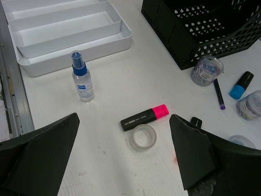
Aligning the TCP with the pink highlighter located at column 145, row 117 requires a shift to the right.
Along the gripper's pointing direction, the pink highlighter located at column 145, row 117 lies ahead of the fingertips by 4.0 in.
